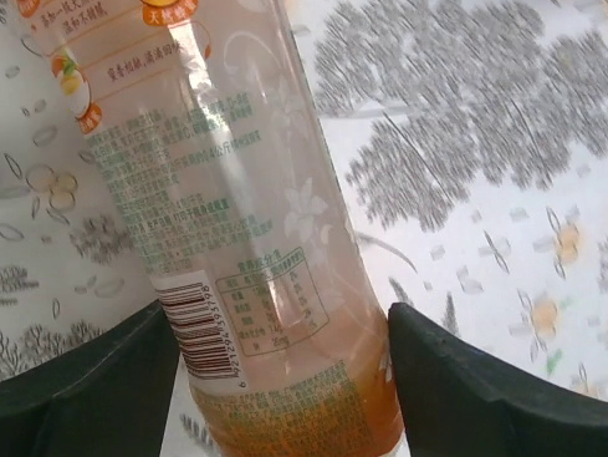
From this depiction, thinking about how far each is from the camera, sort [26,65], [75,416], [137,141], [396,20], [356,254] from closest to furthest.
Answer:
[75,416] → [137,141] → [356,254] → [26,65] → [396,20]

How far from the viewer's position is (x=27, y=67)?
15.5cm

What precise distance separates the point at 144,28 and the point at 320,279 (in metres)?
0.066

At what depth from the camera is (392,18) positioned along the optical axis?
0.576 feet

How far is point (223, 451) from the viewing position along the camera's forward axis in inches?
5.19

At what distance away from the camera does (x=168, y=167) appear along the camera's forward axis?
105 millimetres

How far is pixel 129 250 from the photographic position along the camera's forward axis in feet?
0.578

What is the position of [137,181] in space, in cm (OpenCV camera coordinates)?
(-3.7, -1.1, 10.9)

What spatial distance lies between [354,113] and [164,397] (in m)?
0.117

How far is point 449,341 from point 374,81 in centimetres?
10.5

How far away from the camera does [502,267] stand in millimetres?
211

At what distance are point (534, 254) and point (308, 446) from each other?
0.460ft

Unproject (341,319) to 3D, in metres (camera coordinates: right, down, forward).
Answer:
(0.009, 0.022, 0.120)

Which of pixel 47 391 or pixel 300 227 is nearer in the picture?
pixel 47 391

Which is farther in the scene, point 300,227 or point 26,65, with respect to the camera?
point 26,65

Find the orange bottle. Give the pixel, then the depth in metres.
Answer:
(262, 324), 0.112 metres

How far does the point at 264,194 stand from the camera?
10.8 centimetres

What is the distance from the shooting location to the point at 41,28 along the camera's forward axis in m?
0.104
